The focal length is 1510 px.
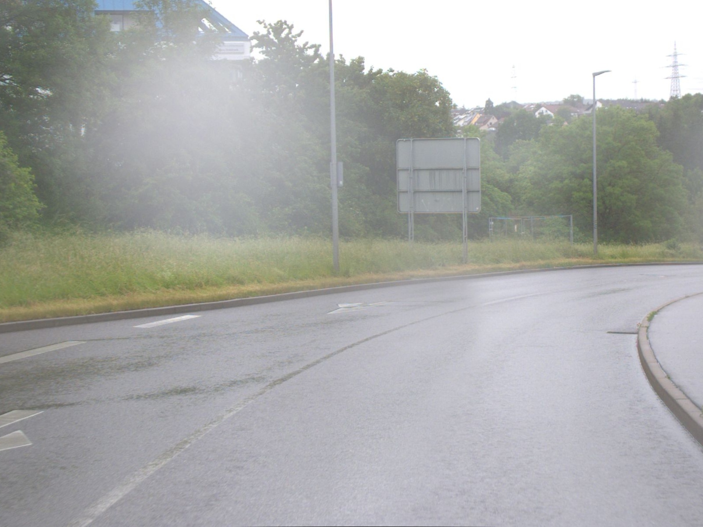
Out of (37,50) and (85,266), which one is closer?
(85,266)

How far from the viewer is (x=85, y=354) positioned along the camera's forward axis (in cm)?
1788

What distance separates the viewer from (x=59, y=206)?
54.6m

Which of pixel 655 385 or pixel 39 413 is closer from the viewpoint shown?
pixel 39 413

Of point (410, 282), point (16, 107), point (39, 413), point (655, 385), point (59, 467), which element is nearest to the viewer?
point (59, 467)

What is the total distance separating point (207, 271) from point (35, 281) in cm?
638

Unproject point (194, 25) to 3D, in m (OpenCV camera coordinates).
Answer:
(-6.66, -10.05, 64.04)

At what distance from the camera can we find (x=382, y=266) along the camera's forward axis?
41868 mm

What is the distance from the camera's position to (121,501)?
8.56m

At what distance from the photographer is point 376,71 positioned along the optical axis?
3070 inches

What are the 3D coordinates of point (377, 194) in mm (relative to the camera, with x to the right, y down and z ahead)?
(1287, -3435, 75118)

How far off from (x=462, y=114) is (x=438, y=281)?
3852cm

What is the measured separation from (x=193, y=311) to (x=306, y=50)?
4809 centimetres

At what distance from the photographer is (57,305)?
23.5 m

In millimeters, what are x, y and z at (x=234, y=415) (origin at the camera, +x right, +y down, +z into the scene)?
(-964, 1247, 12432)

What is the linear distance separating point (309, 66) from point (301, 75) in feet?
3.87

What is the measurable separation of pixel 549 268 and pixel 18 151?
2008 centimetres

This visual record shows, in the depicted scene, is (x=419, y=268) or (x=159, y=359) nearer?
(x=159, y=359)

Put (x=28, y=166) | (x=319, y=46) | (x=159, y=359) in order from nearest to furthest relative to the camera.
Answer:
(x=159, y=359) < (x=28, y=166) < (x=319, y=46)

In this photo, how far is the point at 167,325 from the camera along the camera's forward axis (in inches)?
904

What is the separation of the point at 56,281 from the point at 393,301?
9006mm

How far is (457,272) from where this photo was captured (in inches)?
1750

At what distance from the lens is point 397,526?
819 centimetres
